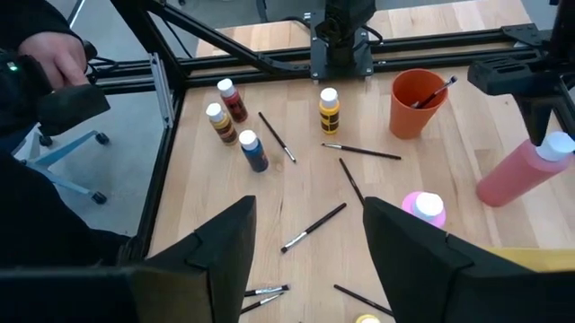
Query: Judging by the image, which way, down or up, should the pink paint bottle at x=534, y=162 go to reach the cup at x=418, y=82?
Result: Up
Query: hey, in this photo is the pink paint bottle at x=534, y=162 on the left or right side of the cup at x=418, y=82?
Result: Right
